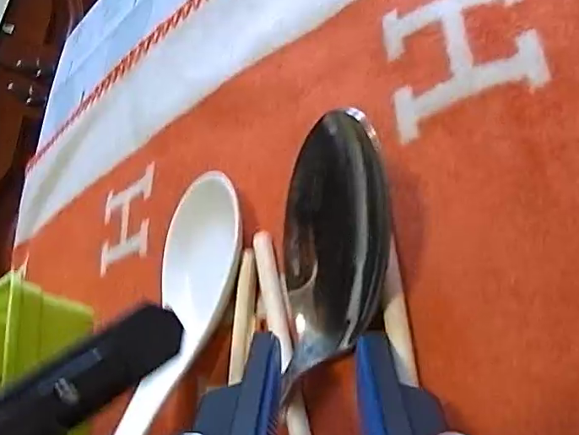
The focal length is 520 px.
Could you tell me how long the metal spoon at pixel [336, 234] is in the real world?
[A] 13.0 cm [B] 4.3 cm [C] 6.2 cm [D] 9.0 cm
C
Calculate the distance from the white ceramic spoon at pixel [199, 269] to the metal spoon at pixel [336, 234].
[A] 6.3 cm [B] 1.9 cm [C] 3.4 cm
A
